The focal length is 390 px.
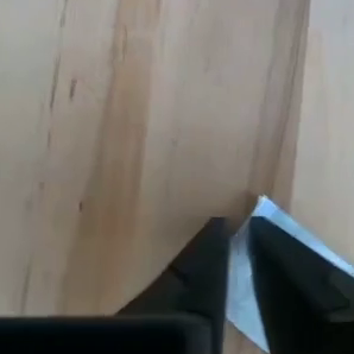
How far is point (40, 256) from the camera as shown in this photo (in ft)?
0.328

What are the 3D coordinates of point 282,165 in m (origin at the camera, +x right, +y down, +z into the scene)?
(0.027, -0.003, 0.095)

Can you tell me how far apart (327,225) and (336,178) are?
1.2cm

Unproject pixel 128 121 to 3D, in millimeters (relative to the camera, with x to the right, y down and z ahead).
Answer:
(-12, -14, 97)

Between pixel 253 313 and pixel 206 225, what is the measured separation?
2.5 cm

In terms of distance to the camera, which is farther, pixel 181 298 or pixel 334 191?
pixel 334 191

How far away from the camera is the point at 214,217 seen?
96mm

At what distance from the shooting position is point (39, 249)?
10.0cm

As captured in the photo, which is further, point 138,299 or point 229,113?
point 229,113

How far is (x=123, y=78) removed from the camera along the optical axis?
3.79 inches

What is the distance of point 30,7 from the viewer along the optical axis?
3.83 inches

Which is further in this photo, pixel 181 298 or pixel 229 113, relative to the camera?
pixel 229 113

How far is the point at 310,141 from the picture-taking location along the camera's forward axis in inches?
3.73

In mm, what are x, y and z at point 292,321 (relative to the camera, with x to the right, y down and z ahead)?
(21, 26, 70)

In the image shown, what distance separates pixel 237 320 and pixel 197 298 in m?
0.040

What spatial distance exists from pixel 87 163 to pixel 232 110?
0.126ft

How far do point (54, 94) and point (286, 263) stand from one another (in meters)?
0.068

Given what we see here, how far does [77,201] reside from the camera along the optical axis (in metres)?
0.099

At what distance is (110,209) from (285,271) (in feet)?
0.152

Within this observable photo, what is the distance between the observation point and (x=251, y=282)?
9.7 cm

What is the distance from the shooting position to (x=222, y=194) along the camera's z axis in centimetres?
9.6
